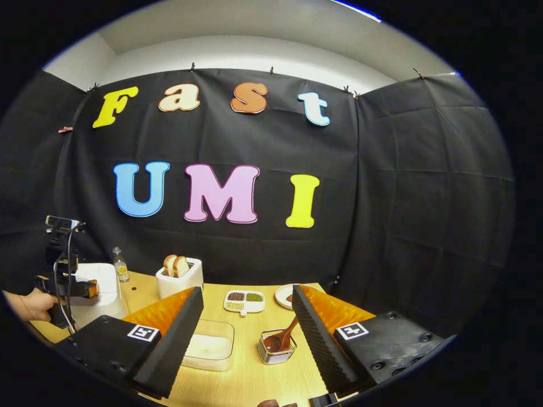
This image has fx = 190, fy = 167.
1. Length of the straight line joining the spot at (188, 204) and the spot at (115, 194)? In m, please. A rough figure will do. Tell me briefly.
Somewhere around 0.42 metres.
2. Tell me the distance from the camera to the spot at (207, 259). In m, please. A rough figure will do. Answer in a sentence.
The depth is 0.82 metres.
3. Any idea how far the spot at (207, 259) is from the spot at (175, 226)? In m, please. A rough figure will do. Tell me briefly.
Looks like 0.25 metres.
